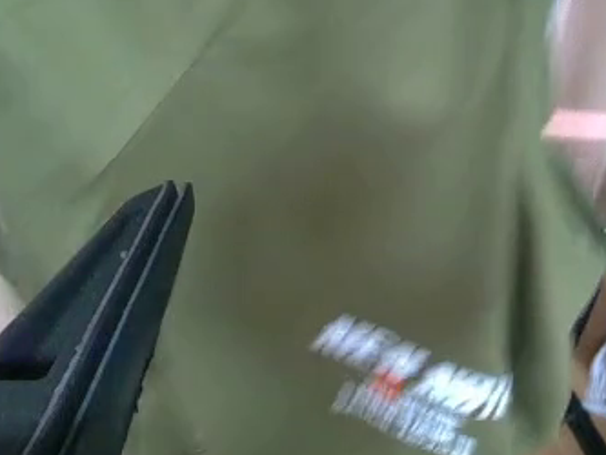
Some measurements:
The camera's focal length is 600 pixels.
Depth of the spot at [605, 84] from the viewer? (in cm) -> 92.6
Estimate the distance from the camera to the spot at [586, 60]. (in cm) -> 88.3
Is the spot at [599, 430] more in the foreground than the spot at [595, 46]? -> nope
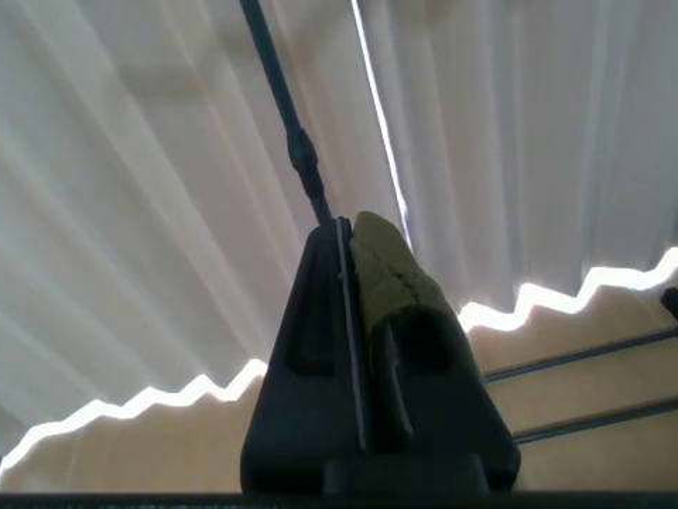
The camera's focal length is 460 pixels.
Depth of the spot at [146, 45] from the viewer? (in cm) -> 69.6
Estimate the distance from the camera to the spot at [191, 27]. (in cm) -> 68.8
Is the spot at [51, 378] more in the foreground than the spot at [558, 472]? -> nope
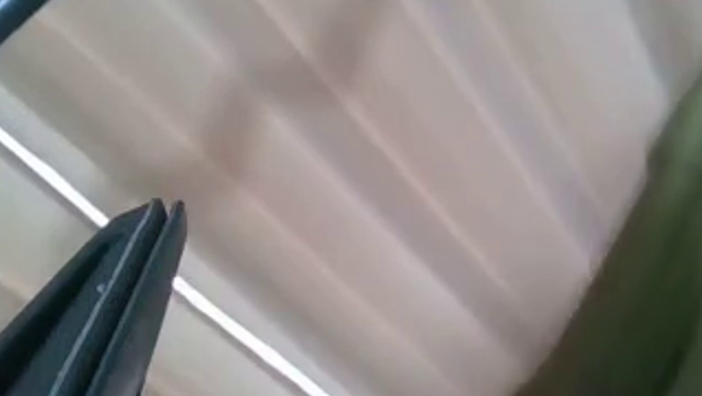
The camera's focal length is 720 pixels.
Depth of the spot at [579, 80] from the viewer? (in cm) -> 89.0
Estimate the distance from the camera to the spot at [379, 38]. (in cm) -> 75.8
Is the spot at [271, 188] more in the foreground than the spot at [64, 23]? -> nope
